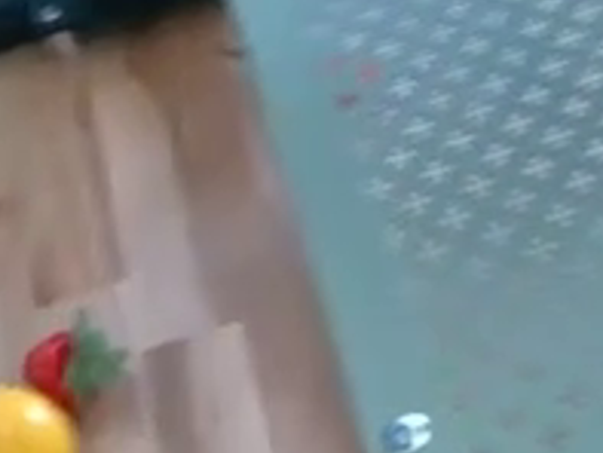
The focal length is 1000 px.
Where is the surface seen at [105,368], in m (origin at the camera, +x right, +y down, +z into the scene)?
(-0.080, 0.059, 0.404)

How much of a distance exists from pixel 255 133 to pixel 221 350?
0.399ft

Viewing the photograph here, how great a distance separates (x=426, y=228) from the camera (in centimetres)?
24.2

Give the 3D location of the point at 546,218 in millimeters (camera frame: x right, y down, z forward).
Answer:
(59, -2, 238)

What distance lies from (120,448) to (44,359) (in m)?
0.05

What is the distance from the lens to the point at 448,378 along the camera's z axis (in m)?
0.22

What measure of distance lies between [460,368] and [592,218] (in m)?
0.05

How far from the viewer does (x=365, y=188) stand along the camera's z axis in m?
0.25

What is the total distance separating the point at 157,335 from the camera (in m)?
0.43

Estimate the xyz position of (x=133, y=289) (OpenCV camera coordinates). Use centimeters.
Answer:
(-7.4, 2.9, 44.3)

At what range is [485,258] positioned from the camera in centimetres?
23.4

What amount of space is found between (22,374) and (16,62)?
0.20 m

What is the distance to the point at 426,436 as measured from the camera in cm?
20.8

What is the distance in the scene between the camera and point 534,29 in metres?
0.28

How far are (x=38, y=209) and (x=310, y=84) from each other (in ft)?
0.80

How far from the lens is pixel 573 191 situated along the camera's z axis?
24.1cm

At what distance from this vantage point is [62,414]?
382 mm
